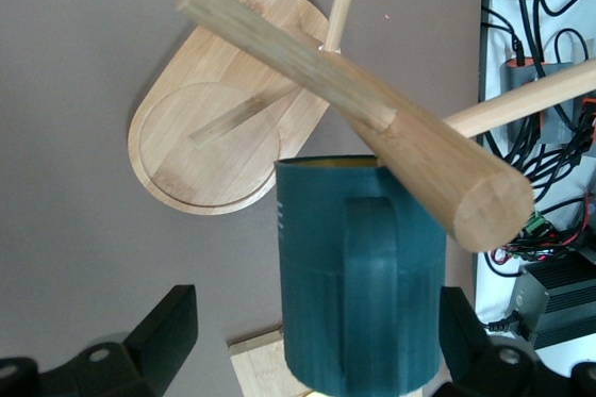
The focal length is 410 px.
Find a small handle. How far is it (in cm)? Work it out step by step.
Position in the image: (369, 296)
Edge pixels: (343, 301), (395, 301)
Apparent size = 395 - 343 = 52 px
Physical size ≈ 1.8 cm
Distance from the camera = focal length × physical size / apparent size = 410 × 1.8 / 52 = 14.2 cm
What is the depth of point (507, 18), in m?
0.422
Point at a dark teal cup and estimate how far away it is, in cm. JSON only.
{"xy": [363, 248], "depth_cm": 13.9}
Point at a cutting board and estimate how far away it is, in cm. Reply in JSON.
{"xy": [209, 76], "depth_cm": 34.1}
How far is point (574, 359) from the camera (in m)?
0.766
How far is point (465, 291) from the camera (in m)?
0.569
